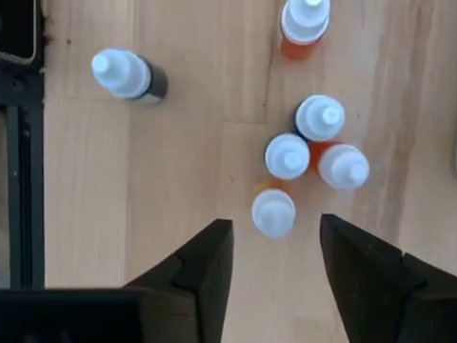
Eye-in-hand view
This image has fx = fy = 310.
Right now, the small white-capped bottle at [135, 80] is 7.6 cm from the gripper tips.
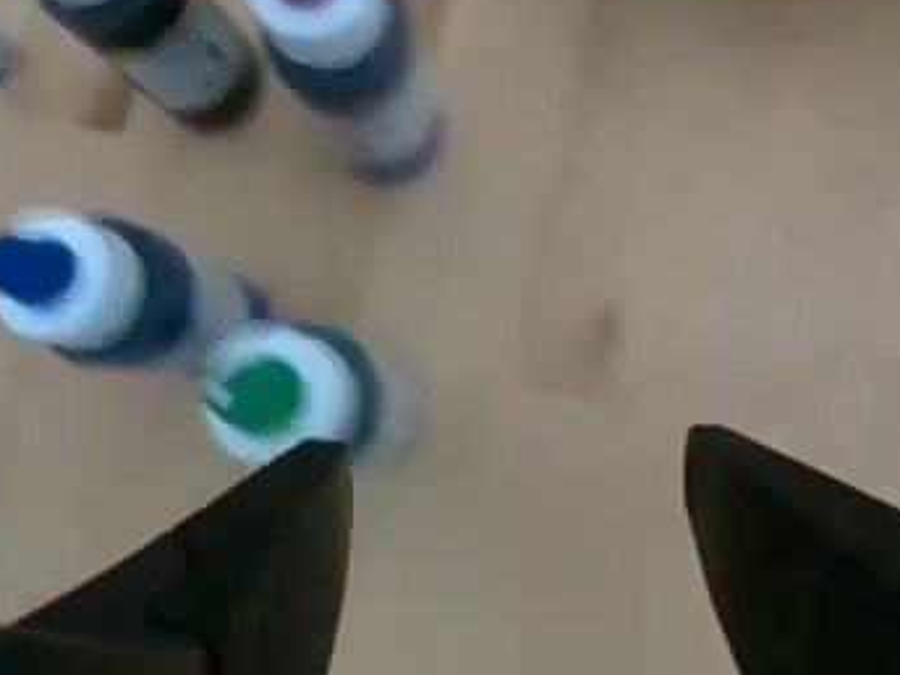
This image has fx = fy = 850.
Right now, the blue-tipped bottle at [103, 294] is 10.5 cm from the gripper tips.
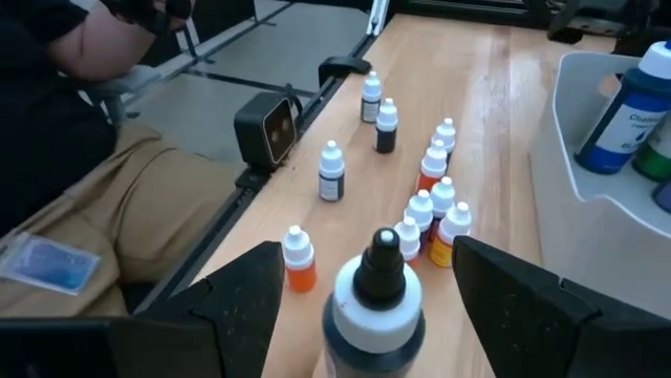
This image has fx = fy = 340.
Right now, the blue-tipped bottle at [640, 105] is 24.4 cm from the gripper tips.
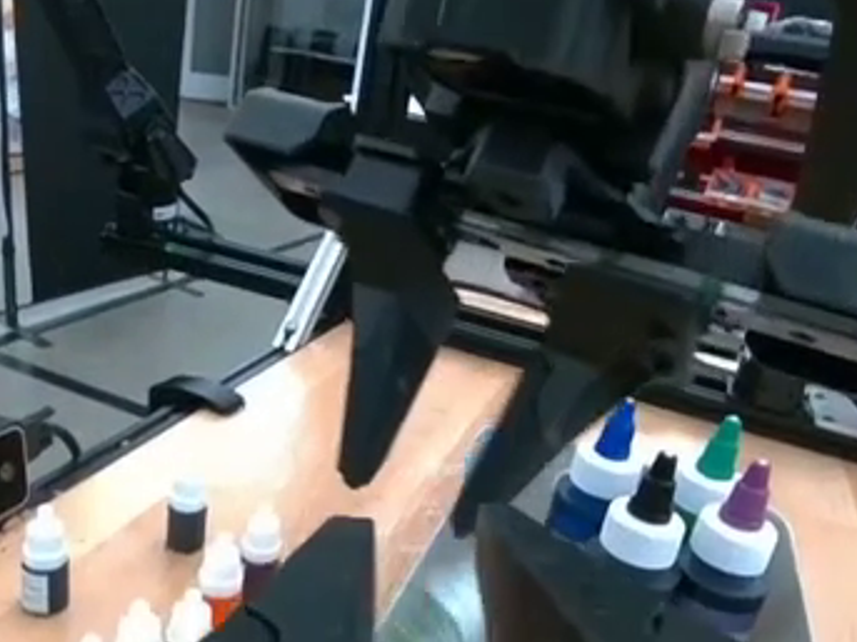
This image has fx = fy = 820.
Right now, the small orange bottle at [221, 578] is 23.4 cm from the gripper tips.
